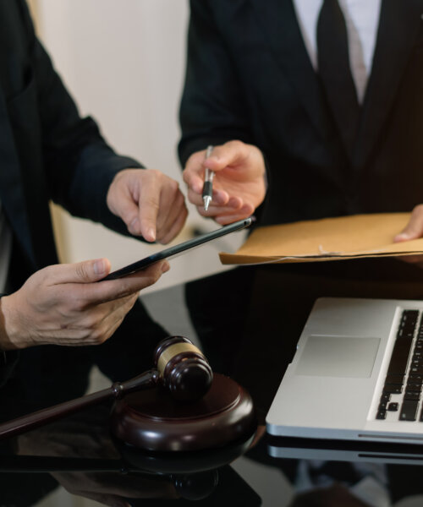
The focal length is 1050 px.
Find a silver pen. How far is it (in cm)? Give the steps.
Position in the image: (208, 182)
Edges: (206, 210), (210, 145)
Size in the image = sqrt((210 - 206)**2 + (210 - 145)**2) = 65 px
True size ~ 8.4 cm
Depth = focal length * true size / size in the image = 1050 * 8.4 / 65 = 135.7 cm
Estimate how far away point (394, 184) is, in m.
1.864
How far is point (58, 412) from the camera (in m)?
0.992
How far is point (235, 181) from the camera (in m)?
1.565
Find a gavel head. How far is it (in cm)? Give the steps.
Position in the image: (183, 368)
Edges: (164, 340), (200, 397)
Size in the image = sqrt((200 - 164)**2 + (397 - 340)**2) = 67 px
True size ~ 6.4 cm
Depth = focal length * true size / size in the image = 1050 * 6.4 / 67 = 100.3 cm
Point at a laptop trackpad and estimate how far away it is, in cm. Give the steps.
Position in the image: (337, 357)
Edges: (299, 359), (376, 352)
Size in the image = sqrt((376 - 299)**2 + (359 - 352)**2) = 77 px
True size ~ 8.2 cm
Depth = focal length * true size / size in the image = 1050 * 8.2 / 77 = 111.8 cm
